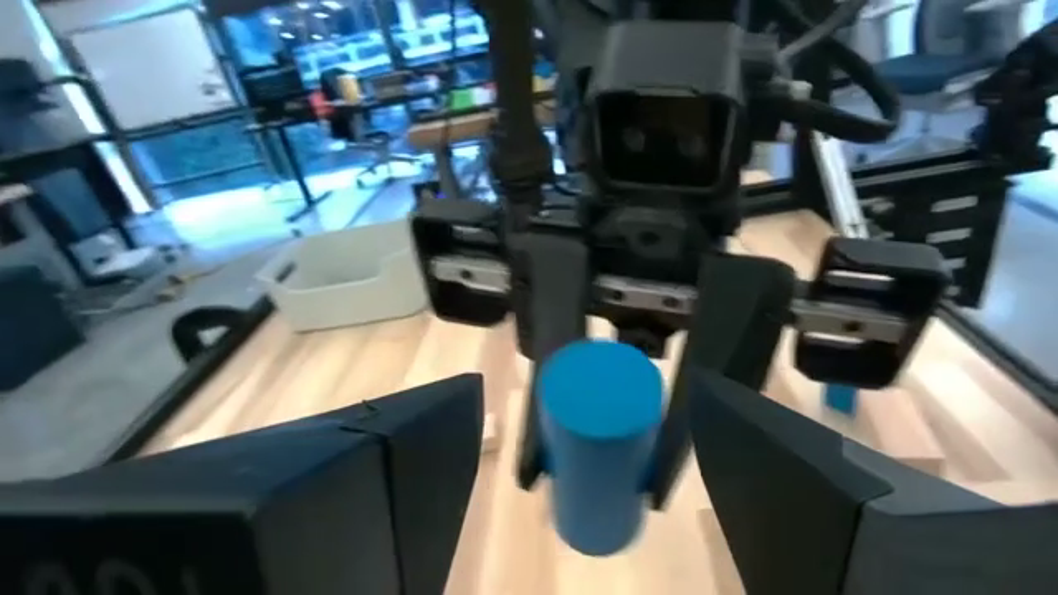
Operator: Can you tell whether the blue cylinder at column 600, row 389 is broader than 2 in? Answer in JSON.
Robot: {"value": false}
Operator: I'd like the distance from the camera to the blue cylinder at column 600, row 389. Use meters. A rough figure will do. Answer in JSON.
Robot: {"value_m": 0.12}
